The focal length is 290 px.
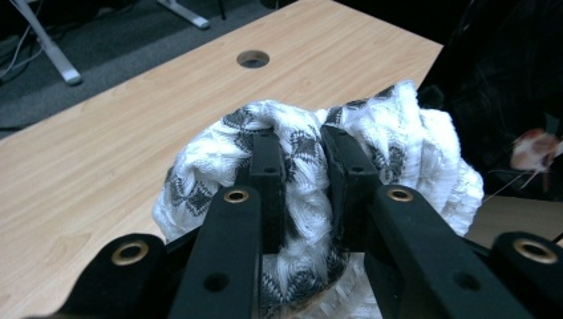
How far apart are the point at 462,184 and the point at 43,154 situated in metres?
0.388

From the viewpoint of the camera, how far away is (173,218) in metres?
0.101

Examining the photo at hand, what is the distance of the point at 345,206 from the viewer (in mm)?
84

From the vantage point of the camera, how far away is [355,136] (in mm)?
106

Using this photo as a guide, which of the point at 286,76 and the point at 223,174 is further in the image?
the point at 286,76

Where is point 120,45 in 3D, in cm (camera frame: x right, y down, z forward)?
(-91.3, -64.5, 162.0)

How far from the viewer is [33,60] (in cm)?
151.9

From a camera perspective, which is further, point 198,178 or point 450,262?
point 198,178

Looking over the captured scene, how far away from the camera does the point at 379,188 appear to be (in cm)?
7.9

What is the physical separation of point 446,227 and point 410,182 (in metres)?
0.040

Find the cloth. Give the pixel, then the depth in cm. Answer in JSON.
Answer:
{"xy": [312, 173], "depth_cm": 9.6}

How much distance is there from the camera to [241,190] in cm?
7.6

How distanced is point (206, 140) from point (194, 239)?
0.041 metres

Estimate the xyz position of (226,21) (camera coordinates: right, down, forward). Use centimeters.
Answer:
(-34.1, -85.4, 178.1)

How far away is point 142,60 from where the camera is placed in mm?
1538

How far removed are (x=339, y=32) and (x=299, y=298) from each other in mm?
489

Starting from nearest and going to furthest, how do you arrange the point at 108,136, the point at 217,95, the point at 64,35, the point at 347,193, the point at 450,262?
1. the point at 450,262
2. the point at 347,193
3. the point at 108,136
4. the point at 217,95
5. the point at 64,35

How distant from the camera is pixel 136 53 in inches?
62.05
